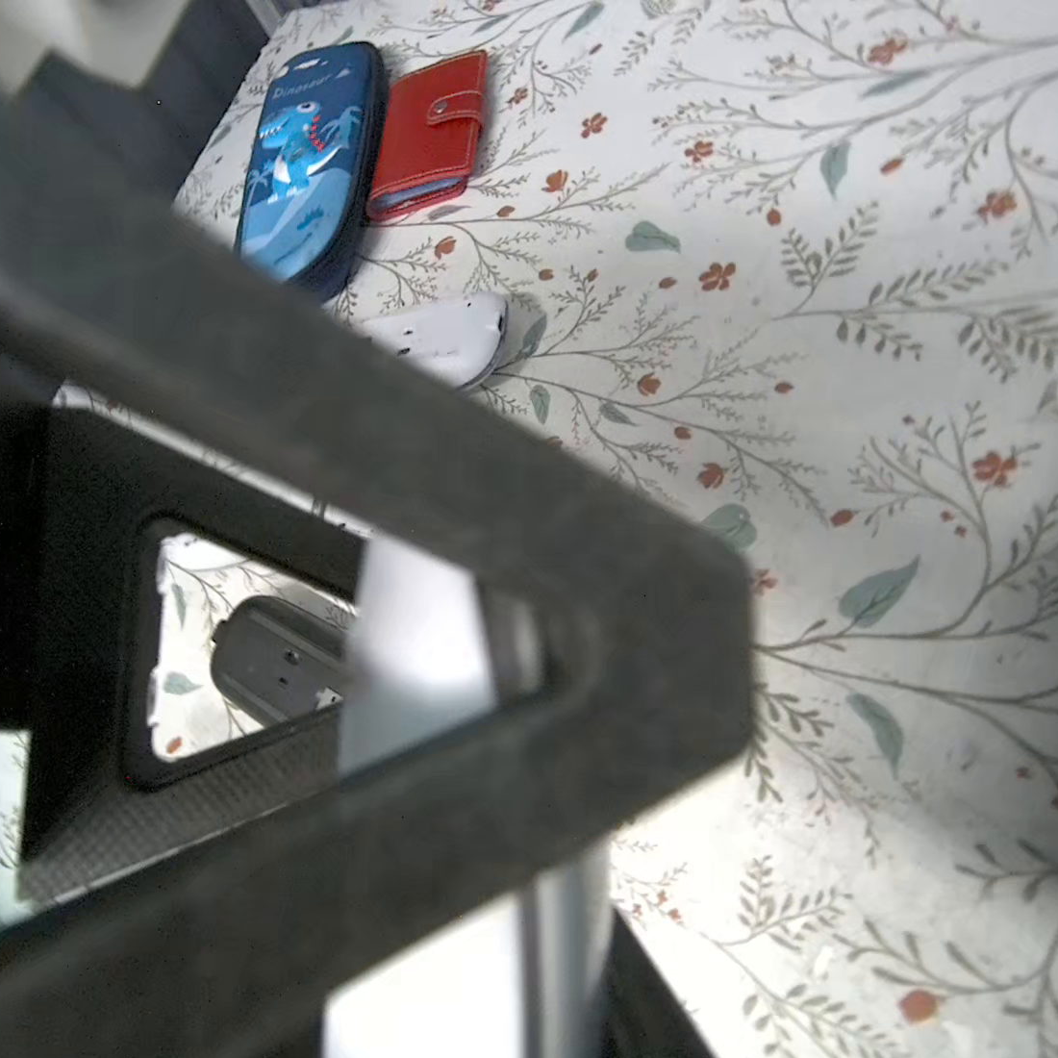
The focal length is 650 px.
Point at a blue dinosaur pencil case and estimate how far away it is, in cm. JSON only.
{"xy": [305, 164], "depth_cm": 44.2}
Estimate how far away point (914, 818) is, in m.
0.21
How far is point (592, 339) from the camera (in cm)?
33.5
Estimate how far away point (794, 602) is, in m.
0.25
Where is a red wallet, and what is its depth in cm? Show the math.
Position in the image: (428, 131)
Opposite edges: (417, 212), (446, 60)
Size in pixels = sqrt((446 - 417)**2 + (212 - 60)**2) = 155 px
Real size ~ 10.6 cm
Depth = focal length * real size / size in pixels = 650 * 10.6 / 155 = 44.5 cm
